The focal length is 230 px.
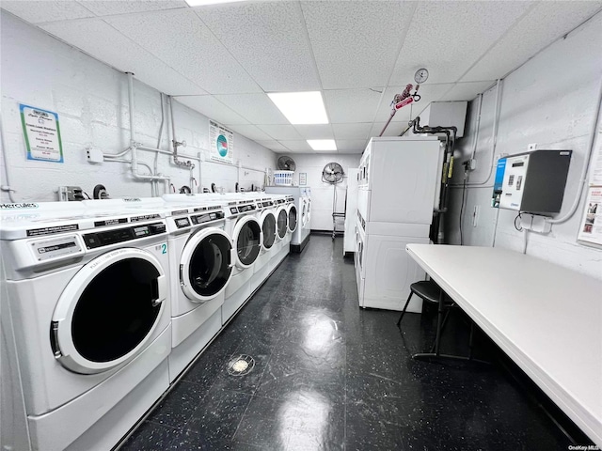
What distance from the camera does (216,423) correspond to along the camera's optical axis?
130 cm

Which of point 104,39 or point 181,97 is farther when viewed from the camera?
point 181,97

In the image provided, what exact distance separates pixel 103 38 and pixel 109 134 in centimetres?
73

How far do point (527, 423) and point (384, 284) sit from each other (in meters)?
1.35

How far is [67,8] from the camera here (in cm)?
137

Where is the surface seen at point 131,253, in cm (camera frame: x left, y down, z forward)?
(80, 13, 109)

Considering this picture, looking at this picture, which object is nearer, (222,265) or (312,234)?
(222,265)

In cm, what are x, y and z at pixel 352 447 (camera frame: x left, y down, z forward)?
(-26, 114, 118)

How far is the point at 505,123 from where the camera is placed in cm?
214

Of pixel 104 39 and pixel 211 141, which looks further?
pixel 211 141

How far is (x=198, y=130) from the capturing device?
3.22m

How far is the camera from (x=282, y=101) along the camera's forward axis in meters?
2.79

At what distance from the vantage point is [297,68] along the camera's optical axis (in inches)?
78.9

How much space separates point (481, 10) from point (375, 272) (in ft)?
7.00

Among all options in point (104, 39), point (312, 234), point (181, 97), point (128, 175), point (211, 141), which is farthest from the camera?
point (312, 234)

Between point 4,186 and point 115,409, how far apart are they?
4.92 feet

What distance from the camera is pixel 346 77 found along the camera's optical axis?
215 centimetres

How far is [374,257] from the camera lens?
98.3 inches

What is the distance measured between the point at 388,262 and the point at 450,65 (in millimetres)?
1844

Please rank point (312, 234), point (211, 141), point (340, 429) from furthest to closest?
point (312, 234), point (211, 141), point (340, 429)

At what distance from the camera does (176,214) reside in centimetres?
144

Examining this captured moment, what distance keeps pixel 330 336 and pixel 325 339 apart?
0.20ft

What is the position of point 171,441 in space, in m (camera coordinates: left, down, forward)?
(0.67, 1.12, 1.20)
